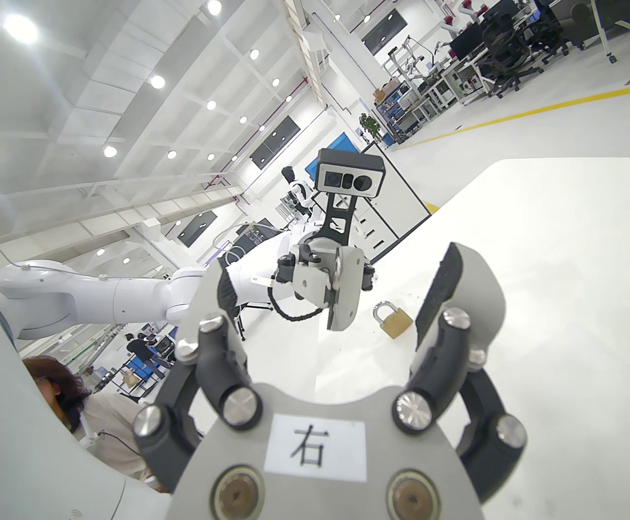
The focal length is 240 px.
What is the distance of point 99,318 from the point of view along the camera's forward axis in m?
0.386

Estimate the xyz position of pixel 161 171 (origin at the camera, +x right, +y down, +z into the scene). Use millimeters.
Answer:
(-3345, -1715, 4924)

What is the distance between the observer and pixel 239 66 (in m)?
4.181

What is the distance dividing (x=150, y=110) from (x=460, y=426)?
4.873 m

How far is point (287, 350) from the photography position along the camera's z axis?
8.037 ft

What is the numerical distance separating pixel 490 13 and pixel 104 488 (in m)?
5.613

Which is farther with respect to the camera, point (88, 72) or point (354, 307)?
point (88, 72)

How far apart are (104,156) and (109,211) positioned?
4.356 ft

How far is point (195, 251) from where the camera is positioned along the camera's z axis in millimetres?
5683

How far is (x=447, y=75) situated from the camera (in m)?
4.405

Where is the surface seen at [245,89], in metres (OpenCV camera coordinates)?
(-1.521, -3.438, 4.899)

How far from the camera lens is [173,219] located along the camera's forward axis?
541.7cm

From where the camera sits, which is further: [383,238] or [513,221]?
[383,238]

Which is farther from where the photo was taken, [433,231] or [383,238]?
[383,238]

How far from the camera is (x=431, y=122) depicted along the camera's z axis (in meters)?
5.603

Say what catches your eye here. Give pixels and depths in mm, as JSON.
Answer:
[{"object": "brass padlock", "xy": [392, 318], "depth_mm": 364}, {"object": "white table", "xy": [541, 246], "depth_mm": 285}]

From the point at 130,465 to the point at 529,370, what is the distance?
1.325m

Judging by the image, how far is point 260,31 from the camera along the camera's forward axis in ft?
12.630
